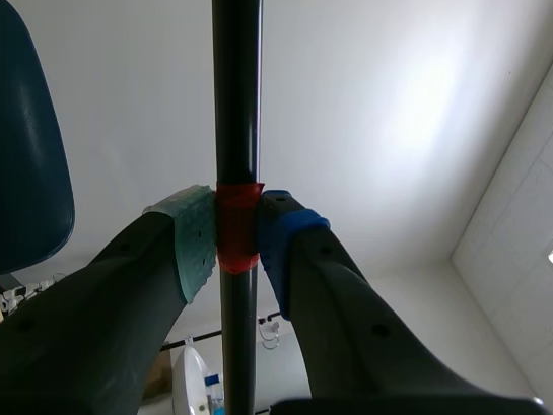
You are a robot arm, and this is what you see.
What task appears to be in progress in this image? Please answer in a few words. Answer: Grasping a dark rod
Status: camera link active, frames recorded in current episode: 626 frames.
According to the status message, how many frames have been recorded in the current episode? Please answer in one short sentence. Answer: The current episode has 626 recorded frames.
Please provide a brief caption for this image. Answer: Gripper holding a dark rod
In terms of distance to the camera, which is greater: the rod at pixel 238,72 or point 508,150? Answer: point 508,150
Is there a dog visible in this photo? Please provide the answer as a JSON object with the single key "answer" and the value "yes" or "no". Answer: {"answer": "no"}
